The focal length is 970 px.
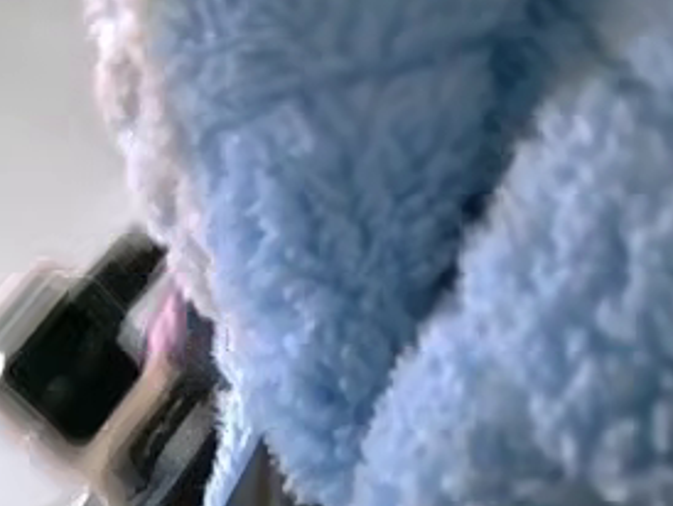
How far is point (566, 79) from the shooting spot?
0.195 ft

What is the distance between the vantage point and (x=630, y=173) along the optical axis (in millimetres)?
56

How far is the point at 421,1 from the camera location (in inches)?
2.39

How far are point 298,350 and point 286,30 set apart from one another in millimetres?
20

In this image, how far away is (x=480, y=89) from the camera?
0.201 feet

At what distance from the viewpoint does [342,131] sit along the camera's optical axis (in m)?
0.061

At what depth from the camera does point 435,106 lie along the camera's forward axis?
0.061 metres

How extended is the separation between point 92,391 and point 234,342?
0.199 m

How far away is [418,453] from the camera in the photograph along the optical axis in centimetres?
5.5

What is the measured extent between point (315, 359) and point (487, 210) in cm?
1.4

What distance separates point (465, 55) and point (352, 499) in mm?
28

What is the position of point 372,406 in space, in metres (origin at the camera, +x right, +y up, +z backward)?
(0.002, -0.010, -0.060)

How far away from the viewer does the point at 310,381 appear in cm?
6.1

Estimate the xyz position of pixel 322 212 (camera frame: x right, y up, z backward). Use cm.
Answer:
(-0.1, 0.2, -6.1)

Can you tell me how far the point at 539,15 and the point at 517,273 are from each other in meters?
0.017

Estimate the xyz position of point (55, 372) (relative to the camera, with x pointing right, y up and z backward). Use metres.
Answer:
(-0.074, -0.031, -0.251)

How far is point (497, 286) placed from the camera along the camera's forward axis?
0.184 feet
